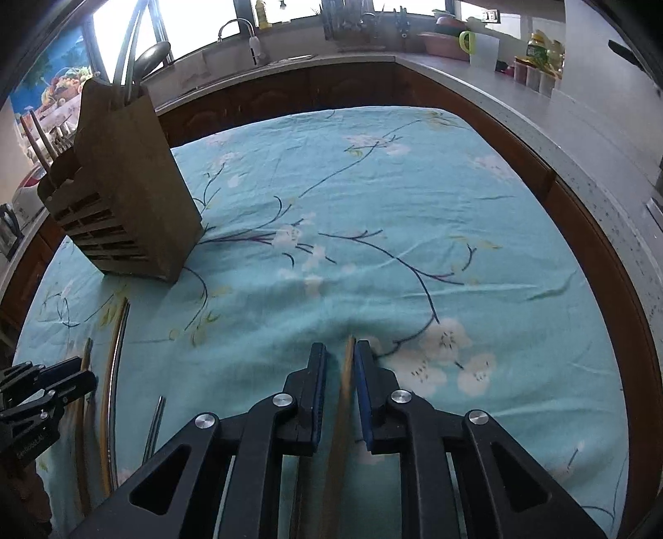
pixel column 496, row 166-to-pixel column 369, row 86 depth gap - 23.1 inches
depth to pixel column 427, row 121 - 11.3 inches
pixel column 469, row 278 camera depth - 5.5 inches
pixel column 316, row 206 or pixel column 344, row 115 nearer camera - pixel column 316, row 206
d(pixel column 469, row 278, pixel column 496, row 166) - 6.8 inches
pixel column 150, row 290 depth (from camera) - 6.6 inches
